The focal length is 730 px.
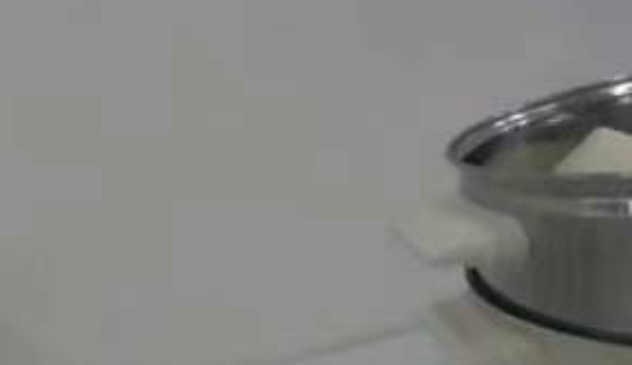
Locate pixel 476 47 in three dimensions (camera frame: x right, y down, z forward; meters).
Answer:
(0.136, -0.118, 0.687)

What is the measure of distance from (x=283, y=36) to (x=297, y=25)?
0.015 m

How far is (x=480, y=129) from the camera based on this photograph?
490 millimetres

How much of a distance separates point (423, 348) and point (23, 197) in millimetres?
396

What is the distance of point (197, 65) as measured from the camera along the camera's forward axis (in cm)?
65.3

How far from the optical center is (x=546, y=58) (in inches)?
27.46

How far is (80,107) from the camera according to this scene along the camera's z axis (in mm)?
645

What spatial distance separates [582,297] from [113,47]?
449 millimetres

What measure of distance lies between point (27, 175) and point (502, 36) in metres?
0.447

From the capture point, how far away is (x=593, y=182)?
33.2 cm

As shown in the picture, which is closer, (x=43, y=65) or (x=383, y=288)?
(x=43, y=65)

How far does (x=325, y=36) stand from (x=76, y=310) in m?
0.350

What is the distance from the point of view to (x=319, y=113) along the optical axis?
2.223 feet

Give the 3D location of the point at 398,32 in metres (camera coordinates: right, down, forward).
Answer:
(0.069, -0.132, 0.674)

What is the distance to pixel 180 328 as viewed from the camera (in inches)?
27.51

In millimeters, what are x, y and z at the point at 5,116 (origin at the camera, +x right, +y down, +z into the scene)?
(-286, -62, 636)

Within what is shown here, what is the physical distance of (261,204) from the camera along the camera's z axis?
687 mm

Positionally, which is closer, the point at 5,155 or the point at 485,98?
the point at 5,155

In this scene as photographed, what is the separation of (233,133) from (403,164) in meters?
0.159

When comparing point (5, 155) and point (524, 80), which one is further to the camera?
point (524, 80)

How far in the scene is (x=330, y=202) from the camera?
69.5cm
